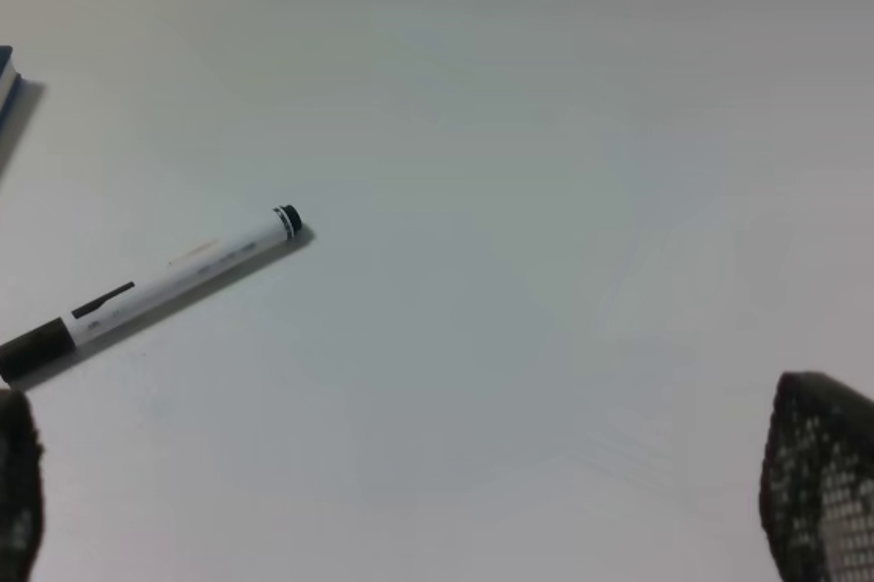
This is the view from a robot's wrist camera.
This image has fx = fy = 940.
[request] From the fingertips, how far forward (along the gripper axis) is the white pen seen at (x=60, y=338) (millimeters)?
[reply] About 250 mm
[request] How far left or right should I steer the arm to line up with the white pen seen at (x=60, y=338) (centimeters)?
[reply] 13.3 cm to the left
